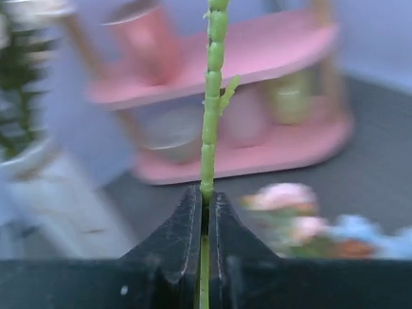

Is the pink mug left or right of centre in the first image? Left
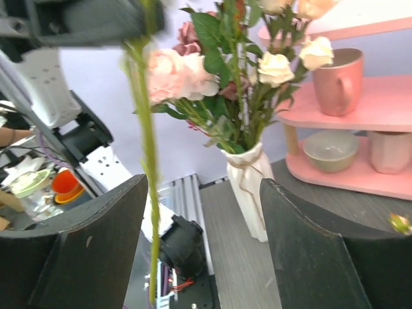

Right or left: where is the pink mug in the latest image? Right
